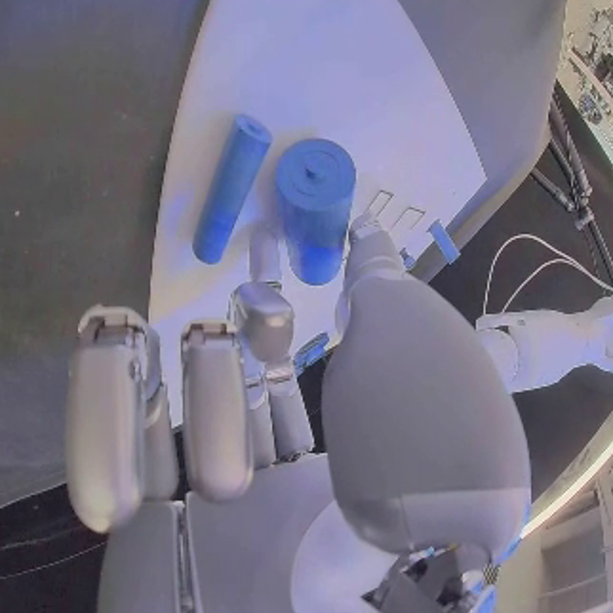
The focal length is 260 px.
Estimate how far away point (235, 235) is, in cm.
12.0
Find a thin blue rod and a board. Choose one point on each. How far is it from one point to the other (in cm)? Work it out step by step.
Thin blue rod: at (231, 187), depth: about 8.1 cm
Board: at (347, 23), depth: about 6.9 cm
Offset across the image: about 6.1 cm
Depth offset = 8.1 - 6.9 = 1.2 cm
Distance = sqrt(offset across the image^2 + depth offset^2) = sqrt(6.1^2 + 1.2^2) = 6.2 cm
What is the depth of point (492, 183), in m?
0.350
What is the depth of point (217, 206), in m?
0.085
